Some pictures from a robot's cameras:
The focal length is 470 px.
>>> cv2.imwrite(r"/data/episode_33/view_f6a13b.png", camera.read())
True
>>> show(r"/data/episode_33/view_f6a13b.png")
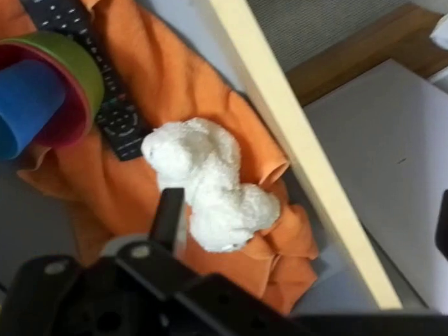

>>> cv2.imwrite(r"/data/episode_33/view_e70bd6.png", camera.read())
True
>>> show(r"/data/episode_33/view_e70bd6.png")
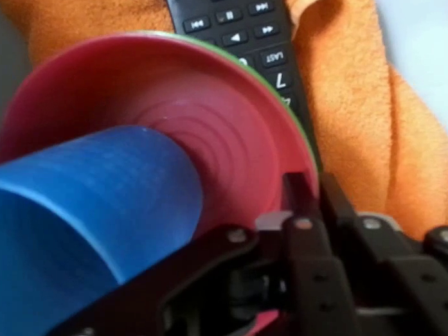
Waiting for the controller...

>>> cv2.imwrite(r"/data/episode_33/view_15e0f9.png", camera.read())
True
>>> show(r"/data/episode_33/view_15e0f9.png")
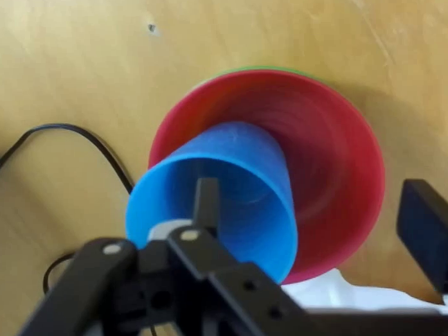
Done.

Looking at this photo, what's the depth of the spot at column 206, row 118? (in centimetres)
27.4 centimetres.
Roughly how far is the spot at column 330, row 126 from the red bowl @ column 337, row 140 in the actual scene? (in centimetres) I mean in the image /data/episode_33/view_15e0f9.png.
0.9 centimetres.
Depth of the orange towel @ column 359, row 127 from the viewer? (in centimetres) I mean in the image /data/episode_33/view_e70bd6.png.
23.1 centimetres.
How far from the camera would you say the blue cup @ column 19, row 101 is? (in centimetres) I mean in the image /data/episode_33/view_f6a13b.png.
41.9 centimetres.
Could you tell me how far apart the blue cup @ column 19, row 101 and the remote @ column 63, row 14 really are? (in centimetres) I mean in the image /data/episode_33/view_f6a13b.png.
10.4 centimetres.
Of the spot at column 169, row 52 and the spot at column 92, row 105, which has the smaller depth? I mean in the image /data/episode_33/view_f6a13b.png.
The spot at column 92, row 105.
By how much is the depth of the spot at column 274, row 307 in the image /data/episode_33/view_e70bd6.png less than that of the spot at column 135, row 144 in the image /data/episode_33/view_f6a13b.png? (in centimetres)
41.6 centimetres.
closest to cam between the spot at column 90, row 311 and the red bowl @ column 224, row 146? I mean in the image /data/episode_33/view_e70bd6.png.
The spot at column 90, row 311.
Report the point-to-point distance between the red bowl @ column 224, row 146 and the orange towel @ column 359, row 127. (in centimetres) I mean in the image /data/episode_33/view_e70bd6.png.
8.1 centimetres.
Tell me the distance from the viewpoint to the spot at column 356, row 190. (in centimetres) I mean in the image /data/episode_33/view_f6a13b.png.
96.1 centimetres.
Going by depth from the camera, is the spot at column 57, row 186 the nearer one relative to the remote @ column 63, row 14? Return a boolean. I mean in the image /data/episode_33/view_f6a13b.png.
False
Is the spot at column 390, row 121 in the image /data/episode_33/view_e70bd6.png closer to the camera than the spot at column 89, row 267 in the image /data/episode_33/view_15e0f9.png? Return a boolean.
False
